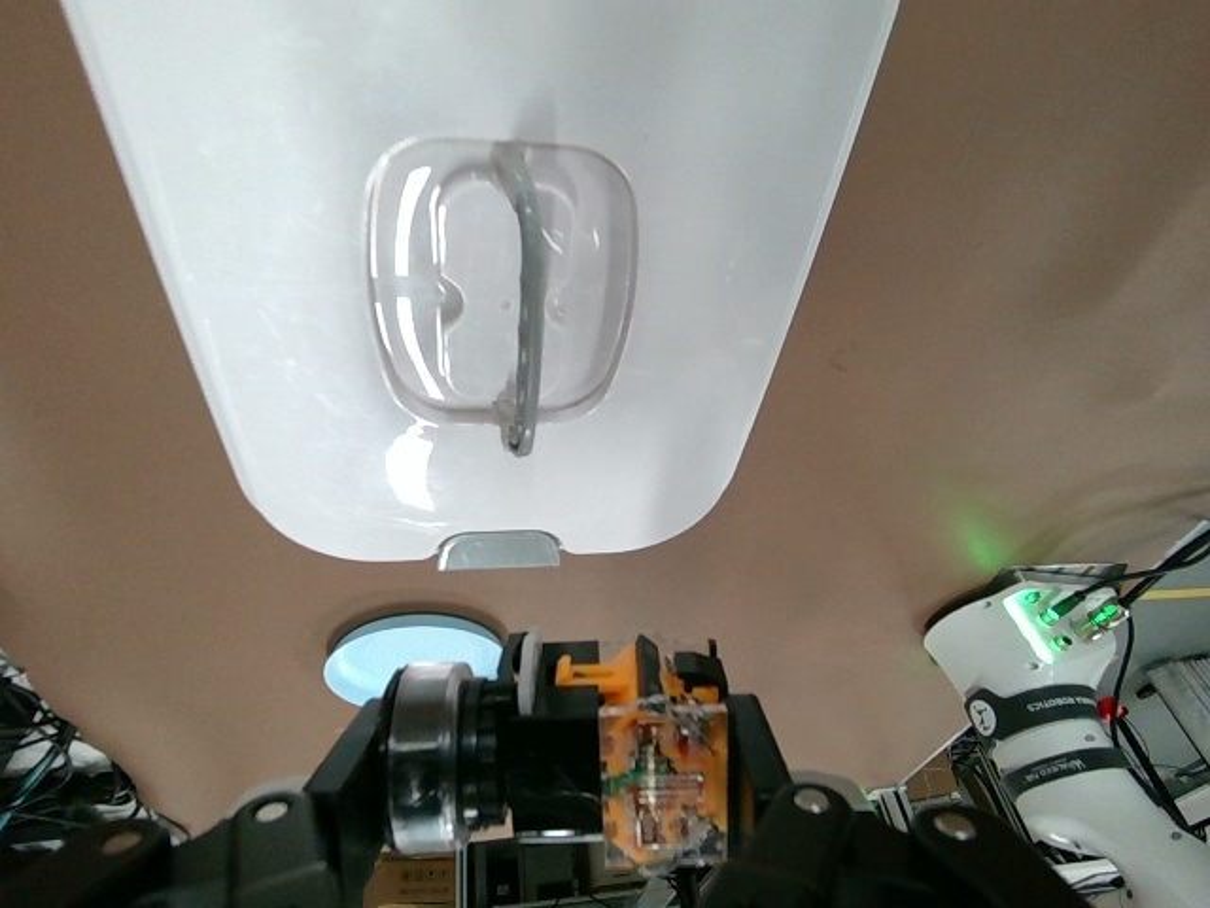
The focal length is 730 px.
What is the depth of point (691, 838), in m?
0.130
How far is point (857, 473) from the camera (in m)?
0.630
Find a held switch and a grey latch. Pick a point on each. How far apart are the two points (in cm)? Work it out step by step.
Held switch: pixel (634, 748), depth ≈ 12.8 cm
Grey latch: pixel (498, 551), depth ≈ 38.3 cm
Gap in the image plane ≈ 6.2 cm
Depth gap = 38.3 - 12.8 = 25.5 cm
Distance = √(gap in the image plane² + depth gap²) = √(6.2² + 25.5²) = 26.2 cm
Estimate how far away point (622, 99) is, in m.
0.227
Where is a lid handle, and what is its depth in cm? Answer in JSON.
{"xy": [530, 284], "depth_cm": 24.4}
